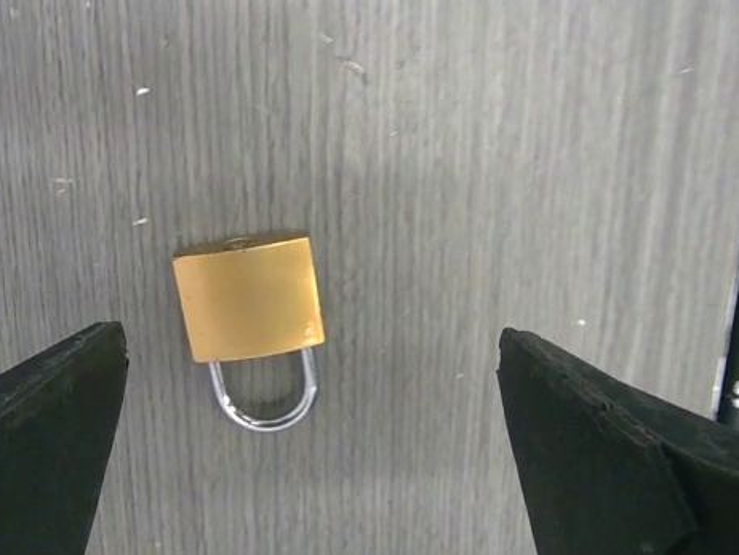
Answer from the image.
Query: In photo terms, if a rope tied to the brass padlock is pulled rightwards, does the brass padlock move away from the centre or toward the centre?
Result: Toward the centre.
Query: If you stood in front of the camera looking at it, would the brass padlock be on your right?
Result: Yes.
